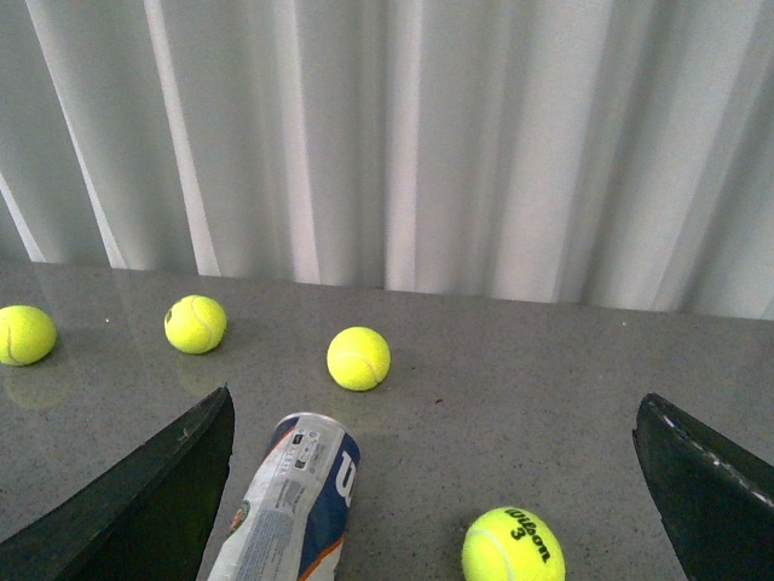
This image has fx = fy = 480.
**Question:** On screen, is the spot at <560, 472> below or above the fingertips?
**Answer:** The spot at <560, 472> appears below the fingertips in the shot.

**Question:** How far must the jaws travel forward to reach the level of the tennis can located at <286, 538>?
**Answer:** About 10.9 centimeters, forward only.

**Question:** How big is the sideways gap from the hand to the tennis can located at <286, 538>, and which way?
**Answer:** Looks like 7.2 centimeters left.

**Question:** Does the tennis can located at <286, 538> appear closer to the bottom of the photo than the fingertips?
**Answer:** Yes.

